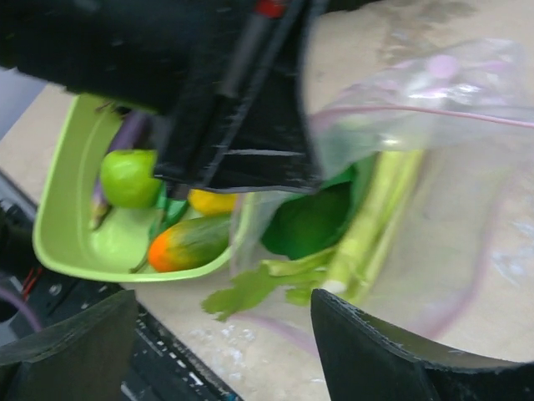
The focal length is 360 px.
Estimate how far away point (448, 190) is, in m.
0.36
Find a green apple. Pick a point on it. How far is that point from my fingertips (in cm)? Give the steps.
Where the fingertips would meet: at (221, 294), depth ≈ 14.6 cm
Green apple: at (131, 187), depth ≈ 42.6 cm
Ahead = object depth - fingertip depth = 42.6 - 14.6 = 28.0 cm
Right of the fingertips ≈ -11.0 cm
Down from the fingertips ≈ -5.7 cm
Straight-line distance = sqrt(ahead^2 + right^2 + down^2) = sqrt(28.0^2 + (-11.0)^2 + (-5.7)^2) = 30.6 cm
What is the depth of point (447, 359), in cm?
7.2
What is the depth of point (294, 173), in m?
0.19
